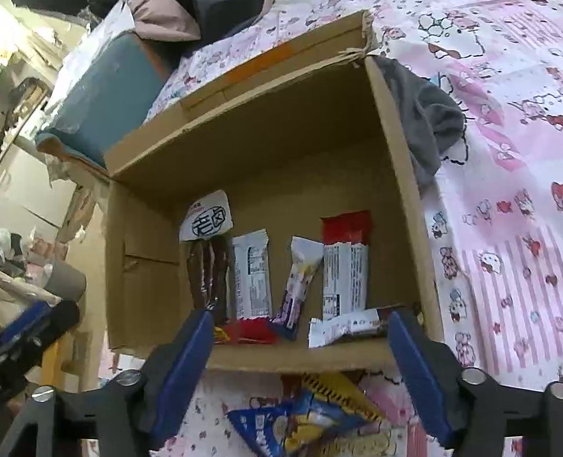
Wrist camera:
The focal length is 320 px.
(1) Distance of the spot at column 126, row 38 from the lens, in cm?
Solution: 71.1 cm
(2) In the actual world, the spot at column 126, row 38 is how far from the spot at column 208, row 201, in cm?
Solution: 72.1 cm
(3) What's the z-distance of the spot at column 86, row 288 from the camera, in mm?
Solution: 1585 mm
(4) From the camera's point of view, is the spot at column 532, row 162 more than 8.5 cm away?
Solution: Yes
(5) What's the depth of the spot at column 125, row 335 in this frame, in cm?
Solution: 28.3 cm
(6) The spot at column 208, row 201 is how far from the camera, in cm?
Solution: 34.0 cm
